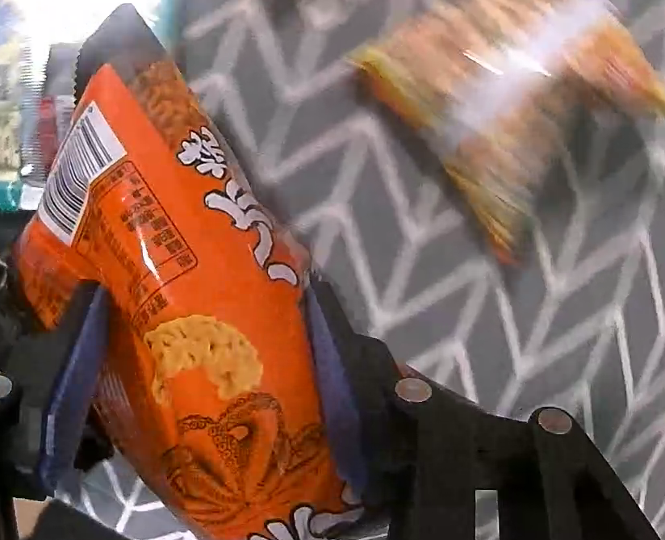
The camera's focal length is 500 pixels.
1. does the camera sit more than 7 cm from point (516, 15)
Yes
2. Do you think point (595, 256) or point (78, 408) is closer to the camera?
point (78, 408)
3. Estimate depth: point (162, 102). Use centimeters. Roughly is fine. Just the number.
10
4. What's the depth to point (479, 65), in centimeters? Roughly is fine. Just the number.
11
